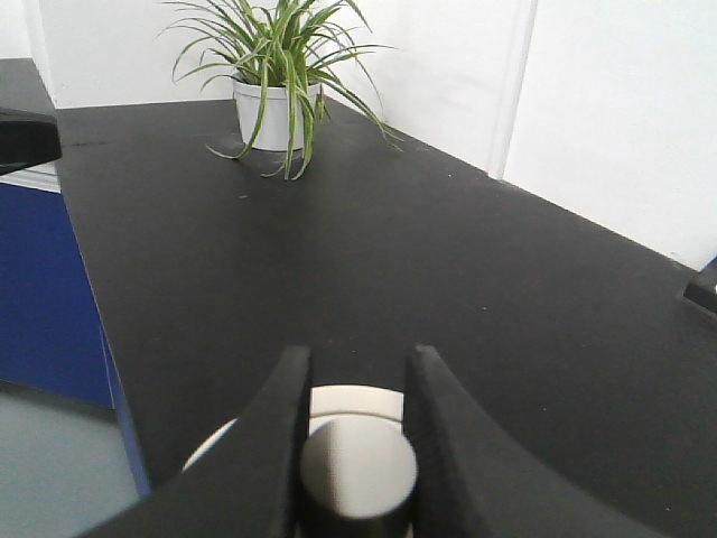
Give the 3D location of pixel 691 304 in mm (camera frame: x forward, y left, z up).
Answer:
(696, -416, -69)

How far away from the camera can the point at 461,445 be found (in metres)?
0.08

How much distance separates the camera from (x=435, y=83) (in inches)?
46.65

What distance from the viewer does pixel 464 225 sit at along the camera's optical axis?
86.1cm

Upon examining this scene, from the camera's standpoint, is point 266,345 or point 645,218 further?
point 645,218

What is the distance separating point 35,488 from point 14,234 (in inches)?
22.58

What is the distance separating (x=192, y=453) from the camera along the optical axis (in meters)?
0.43

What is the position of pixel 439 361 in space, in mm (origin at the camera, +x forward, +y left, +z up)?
(111, -16, -22)

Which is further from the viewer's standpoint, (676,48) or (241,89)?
(241,89)

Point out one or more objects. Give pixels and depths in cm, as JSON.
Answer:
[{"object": "potted plant", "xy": [275, 83], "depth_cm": 104.8}]

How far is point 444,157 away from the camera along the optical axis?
116.7 centimetres

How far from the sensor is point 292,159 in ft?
3.53

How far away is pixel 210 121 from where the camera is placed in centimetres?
127.1

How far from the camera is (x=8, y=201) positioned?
3.766ft

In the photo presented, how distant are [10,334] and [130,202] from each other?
2.439 feet

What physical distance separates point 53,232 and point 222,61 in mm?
581

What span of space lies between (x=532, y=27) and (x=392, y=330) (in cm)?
62.8

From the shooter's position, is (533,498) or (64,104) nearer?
(533,498)
